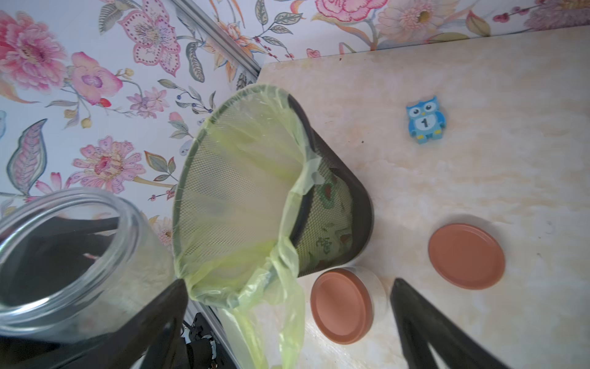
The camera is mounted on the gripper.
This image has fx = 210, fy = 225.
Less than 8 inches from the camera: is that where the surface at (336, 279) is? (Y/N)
N
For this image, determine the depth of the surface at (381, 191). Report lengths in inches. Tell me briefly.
The depth is 15.3 inches.
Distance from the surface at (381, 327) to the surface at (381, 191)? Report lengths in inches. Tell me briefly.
That's roughly 8.4 inches.
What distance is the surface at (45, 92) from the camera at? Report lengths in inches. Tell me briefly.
The surface at (45, 92) sits about 17.7 inches away.
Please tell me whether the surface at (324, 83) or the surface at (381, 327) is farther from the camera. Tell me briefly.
The surface at (324, 83), by depth.
